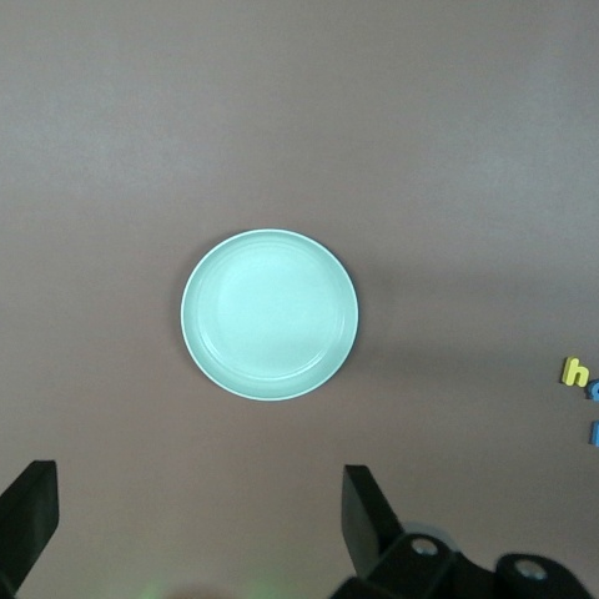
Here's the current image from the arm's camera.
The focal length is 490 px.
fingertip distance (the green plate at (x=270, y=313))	408 millimetres.
